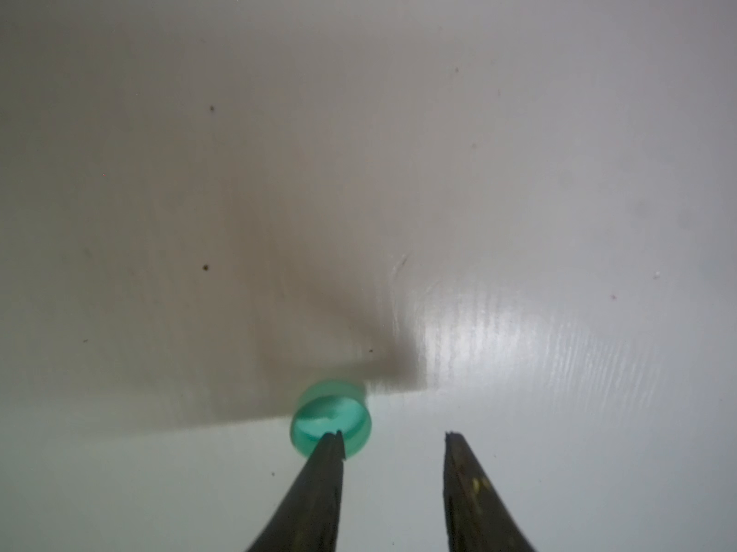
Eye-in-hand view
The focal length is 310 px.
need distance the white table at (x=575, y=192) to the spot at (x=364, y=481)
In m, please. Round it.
0.12 m
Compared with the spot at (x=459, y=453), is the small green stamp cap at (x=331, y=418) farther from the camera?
yes
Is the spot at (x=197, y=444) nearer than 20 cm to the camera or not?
yes
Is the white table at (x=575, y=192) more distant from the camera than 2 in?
yes
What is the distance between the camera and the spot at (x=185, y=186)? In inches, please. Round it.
3 in
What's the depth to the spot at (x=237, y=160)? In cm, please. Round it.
8 cm
